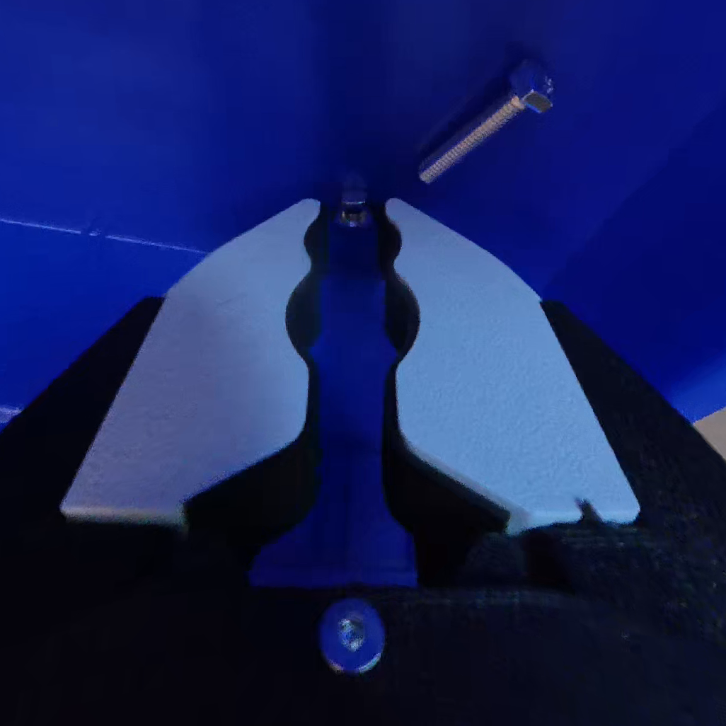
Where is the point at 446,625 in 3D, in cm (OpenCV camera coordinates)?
(0.7, 2.2, 5.7)

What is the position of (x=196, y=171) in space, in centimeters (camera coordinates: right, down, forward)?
(-4.0, -4.6, 12.9)

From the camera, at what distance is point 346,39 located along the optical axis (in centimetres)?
9.9

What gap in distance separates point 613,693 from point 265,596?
3.0cm

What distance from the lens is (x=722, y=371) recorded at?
0.389ft

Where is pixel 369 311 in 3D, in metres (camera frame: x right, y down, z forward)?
(0.002, -0.017, 0.168)

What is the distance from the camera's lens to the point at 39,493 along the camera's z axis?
0.069 m

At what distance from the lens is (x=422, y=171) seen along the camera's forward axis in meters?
0.124

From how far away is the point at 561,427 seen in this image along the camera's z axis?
0.078 meters

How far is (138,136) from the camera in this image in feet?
0.391

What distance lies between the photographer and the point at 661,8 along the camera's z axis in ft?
0.307

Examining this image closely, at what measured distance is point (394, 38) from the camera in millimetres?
98

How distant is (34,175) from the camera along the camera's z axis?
0.130m
